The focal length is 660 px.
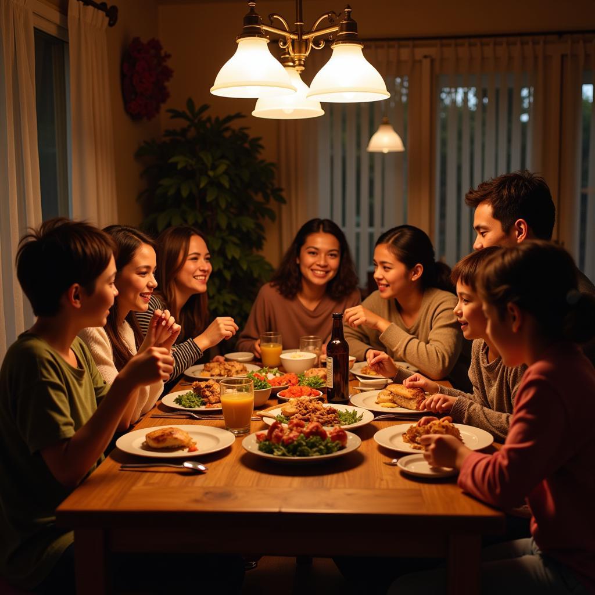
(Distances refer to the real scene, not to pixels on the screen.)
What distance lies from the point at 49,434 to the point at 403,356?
1547 millimetres

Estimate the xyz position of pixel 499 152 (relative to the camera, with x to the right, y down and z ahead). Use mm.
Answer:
(1489, -1066, 4820)

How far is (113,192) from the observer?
3820 mm

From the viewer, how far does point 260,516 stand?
4.23ft

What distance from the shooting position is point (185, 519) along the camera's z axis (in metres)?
1.30

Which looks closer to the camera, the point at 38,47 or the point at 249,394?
the point at 249,394

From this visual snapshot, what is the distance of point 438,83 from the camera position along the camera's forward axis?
15.8ft

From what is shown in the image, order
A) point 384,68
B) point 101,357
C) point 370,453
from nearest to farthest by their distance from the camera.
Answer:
point 370,453 → point 101,357 → point 384,68

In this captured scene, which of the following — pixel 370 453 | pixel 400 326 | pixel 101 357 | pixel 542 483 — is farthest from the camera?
pixel 400 326

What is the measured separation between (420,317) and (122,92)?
2498mm

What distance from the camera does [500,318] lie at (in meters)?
1.37

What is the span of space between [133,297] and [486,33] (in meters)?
3.63

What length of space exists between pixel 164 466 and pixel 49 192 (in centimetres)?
229

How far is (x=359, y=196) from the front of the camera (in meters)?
5.00

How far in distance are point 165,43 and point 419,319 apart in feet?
10.6

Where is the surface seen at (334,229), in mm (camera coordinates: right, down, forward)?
(187, -346, 3324)

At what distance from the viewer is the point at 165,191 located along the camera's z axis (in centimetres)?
422

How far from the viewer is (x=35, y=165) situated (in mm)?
2945

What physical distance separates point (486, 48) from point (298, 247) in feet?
8.04

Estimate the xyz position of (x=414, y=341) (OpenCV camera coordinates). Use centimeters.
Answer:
(47, 18, 261)

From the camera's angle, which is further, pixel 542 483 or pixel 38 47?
pixel 38 47

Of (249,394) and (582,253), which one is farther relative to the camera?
(582,253)

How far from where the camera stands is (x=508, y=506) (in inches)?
50.6
